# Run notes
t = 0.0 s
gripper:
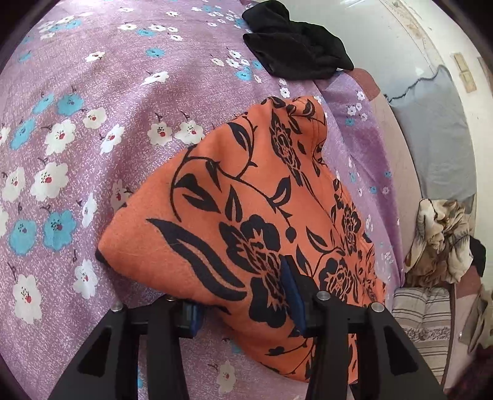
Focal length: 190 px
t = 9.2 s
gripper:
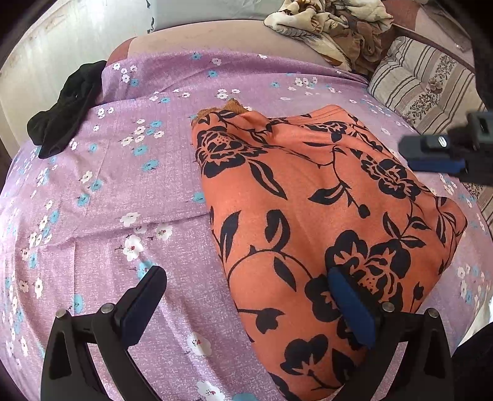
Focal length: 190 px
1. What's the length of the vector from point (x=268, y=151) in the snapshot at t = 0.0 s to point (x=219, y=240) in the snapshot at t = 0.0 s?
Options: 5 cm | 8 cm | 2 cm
8 cm
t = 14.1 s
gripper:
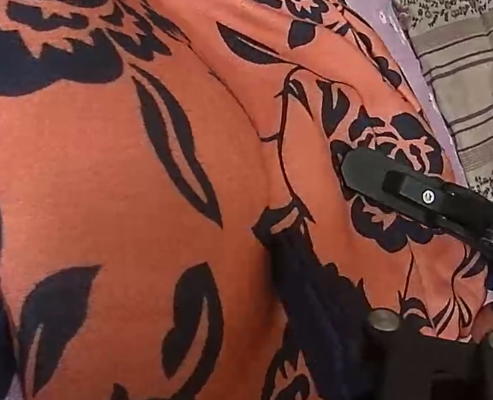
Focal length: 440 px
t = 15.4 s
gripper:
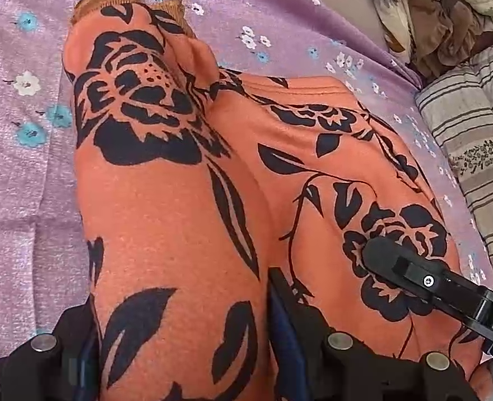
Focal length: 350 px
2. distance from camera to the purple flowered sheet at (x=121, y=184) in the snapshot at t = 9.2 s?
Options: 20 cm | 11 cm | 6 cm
20 cm
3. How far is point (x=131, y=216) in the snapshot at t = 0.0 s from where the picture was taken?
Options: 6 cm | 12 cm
6 cm
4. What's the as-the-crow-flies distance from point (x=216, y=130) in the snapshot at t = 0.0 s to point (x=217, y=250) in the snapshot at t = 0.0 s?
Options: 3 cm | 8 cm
8 cm
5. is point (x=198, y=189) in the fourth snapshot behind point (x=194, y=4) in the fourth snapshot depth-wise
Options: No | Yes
No
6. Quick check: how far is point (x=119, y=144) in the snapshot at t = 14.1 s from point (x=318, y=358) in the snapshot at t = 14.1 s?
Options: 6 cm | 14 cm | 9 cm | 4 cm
6 cm
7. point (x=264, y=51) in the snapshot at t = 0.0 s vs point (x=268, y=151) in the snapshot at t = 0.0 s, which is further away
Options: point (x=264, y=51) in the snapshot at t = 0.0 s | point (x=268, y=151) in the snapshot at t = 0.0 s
point (x=264, y=51) in the snapshot at t = 0.0 s
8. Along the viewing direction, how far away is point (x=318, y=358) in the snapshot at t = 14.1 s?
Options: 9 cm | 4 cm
9 cm
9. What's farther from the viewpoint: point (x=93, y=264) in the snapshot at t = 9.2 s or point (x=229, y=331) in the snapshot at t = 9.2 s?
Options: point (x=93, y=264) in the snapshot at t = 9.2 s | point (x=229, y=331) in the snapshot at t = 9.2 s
point (x=93, y=264) in the snapshot at t = 9.2 s
